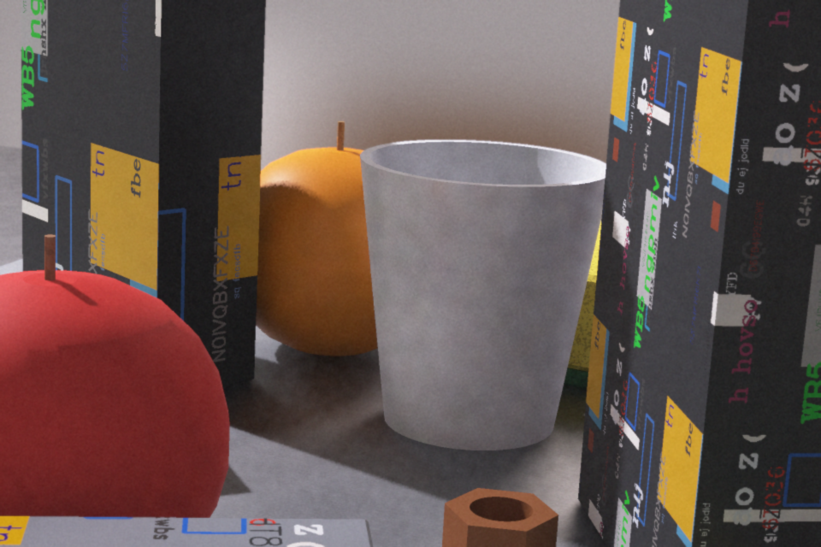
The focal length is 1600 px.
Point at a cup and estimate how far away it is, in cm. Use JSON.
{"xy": [477, 284], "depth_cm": 47.3}
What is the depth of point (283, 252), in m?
0.54
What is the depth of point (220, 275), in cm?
52.9
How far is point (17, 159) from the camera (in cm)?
568.6
